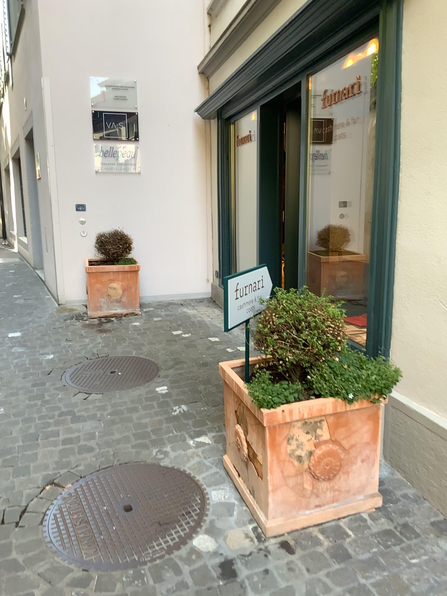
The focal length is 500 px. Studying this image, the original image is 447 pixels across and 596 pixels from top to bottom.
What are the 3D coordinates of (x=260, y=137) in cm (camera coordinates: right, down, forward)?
(33, -143, 447)

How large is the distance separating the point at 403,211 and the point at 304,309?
69cm

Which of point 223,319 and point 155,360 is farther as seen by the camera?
point 155,360

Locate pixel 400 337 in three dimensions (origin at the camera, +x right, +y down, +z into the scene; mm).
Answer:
(836, 196, 2357)

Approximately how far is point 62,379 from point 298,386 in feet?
7.14

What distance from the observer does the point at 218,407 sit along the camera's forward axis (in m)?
3.12

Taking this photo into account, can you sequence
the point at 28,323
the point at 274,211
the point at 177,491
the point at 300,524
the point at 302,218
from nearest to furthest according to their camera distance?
the point at 300,524
the point at 177,491
the point at 302,218
the point at 274,211
the point at 28,323

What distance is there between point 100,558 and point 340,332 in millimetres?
1323

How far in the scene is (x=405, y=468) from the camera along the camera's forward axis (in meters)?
2.35

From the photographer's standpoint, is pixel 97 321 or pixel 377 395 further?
pixel 97 321

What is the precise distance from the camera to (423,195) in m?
2.14

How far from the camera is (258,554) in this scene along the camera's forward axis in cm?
194

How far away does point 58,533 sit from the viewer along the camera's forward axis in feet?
6.88

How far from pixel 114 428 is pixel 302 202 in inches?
78.4

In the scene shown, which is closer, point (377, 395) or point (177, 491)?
point (377, 395)

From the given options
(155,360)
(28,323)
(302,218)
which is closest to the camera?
(302,218)

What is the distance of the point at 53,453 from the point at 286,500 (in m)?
1.33

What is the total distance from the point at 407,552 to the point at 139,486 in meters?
1.21

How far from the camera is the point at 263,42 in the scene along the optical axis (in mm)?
3811

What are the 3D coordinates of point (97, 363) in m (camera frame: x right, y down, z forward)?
(-1.00, 0.53, 3.91)

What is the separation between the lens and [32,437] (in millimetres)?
2811

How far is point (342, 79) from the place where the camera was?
9.57 ft

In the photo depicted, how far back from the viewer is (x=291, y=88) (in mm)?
3730
